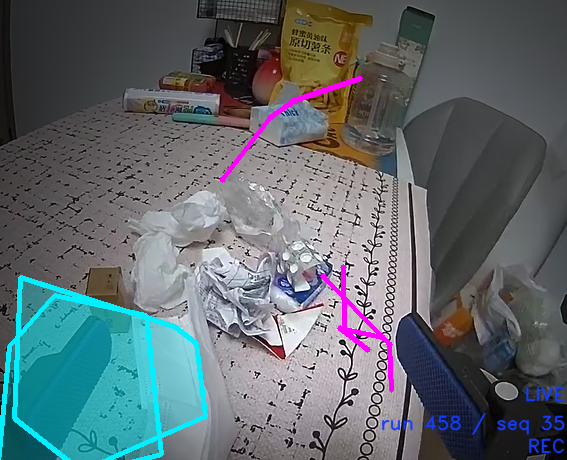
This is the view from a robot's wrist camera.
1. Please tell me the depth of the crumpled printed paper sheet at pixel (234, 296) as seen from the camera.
25.7 centimeters
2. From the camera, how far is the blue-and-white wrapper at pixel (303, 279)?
33.4 centimeters
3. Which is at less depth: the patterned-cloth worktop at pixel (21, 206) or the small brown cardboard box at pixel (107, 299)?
The small brown cardboard box
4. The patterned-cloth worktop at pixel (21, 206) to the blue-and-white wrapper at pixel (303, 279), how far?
34.9 centimeters
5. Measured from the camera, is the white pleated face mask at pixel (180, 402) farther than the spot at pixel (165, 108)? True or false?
False
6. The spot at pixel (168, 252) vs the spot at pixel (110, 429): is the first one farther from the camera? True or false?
True
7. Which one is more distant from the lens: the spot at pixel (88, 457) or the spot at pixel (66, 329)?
The spot at pixel (66, 329)
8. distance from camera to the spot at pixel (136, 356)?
24.0 centimeters
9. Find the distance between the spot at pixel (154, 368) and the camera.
23.3 centimeters
